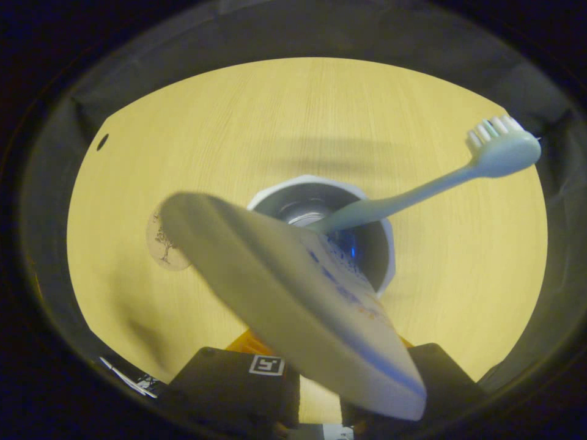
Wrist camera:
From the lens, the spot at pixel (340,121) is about 19.7 cm away.
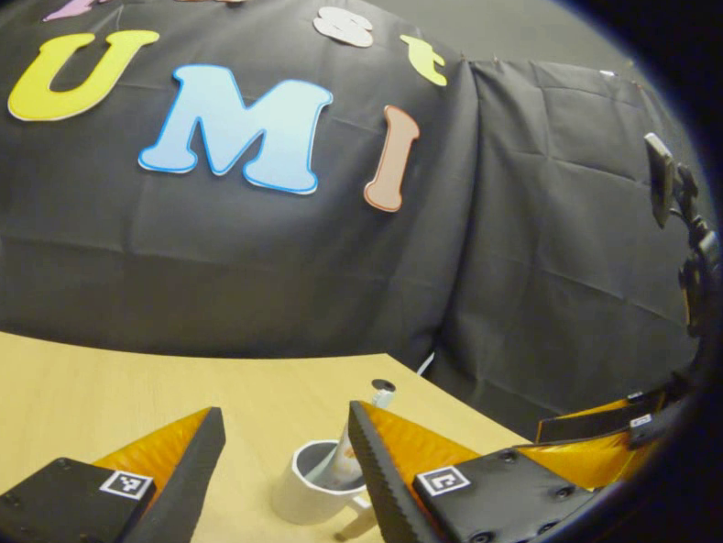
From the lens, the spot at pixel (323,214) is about 68.8 cm away.
